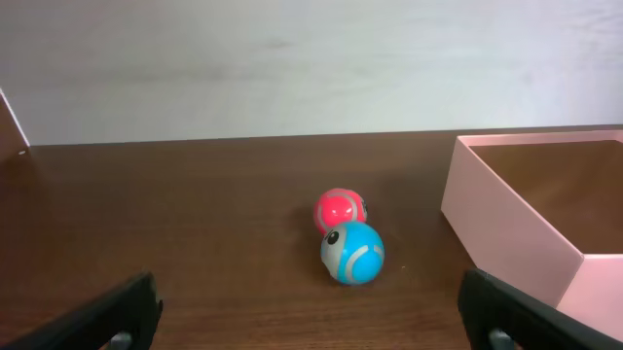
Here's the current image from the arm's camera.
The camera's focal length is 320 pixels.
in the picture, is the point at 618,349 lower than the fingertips Yes.
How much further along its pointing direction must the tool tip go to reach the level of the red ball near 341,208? Around 209 millimeters to go.
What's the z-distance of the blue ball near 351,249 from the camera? It's 275 millimeters away.
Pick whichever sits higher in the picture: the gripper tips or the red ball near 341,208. In the picture, the red ball near 341,208 appears higher than the gripper tips.
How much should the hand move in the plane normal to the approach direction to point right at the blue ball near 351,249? Go 35 millimeters right and 106 millimeters down.
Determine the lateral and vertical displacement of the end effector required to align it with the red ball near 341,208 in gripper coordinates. Move 30 millimeters right and 103 millimeters down.
